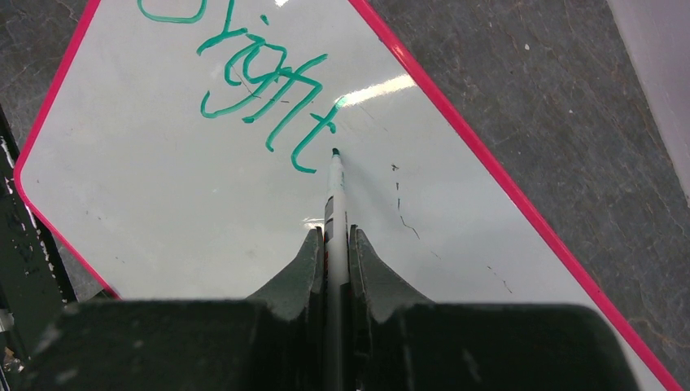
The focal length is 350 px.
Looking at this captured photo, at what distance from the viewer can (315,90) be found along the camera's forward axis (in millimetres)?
180

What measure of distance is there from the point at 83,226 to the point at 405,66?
27.0cm

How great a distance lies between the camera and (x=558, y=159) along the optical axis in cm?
43.1

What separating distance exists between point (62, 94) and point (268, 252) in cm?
17.4

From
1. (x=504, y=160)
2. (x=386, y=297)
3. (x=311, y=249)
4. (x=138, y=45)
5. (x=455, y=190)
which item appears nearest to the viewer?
(x=386, y=297)

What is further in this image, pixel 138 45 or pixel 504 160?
pixel 504 160

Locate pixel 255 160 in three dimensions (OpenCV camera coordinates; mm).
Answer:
(-51, -21, 205)

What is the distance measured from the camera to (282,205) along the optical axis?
8.26 inches

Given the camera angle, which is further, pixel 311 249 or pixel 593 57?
pixel 593 57

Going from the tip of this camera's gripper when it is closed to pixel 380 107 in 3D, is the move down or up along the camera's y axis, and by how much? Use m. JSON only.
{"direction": "up", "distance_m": 0.060}

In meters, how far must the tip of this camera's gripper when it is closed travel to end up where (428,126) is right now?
0.069

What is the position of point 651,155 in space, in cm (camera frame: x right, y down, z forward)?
(40.9, -5.5, 46.3)

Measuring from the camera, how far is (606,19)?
467 mm

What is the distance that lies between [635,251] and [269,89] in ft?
1.641

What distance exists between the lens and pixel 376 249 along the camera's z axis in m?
0.201

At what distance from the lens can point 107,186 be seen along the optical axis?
0.249 m

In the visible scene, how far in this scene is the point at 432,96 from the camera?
165mm

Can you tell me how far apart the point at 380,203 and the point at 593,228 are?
0.380 m

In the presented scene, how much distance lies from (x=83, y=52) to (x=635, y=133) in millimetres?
600

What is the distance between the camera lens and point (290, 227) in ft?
0.700

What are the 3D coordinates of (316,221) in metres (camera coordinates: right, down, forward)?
(-0.015, 0.014, 0.206)

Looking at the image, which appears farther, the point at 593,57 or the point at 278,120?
the point at 593,57

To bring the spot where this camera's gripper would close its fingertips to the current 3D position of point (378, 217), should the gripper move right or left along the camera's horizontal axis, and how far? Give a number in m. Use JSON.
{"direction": "right", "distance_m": 0.021}

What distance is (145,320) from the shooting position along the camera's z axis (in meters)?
0.032

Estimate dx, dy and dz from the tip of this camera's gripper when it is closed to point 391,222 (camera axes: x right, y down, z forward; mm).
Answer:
(28, -3, 43)

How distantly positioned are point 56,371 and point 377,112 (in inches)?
6.33

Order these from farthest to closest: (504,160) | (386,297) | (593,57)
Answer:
1. (593,57)
2. (504,160)
3. (386,297)
